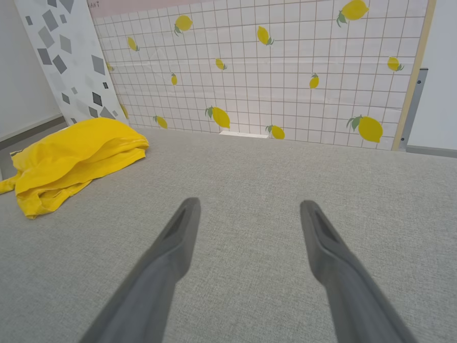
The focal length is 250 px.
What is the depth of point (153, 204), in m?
0.33
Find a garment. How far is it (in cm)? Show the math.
Position in the image: (72, 157)
Endpoints: (15, 192), (127, 125)
Size in pixels = √((127 - 15)² + (192 - 125)²) = 131 px
Actual size ≈ 19.5 cm
Depth = focal length · actual size / size in pixels = 250 · 19.5 / 131 = 37.2 cm
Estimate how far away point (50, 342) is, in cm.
21.3
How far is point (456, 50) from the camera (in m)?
0.78
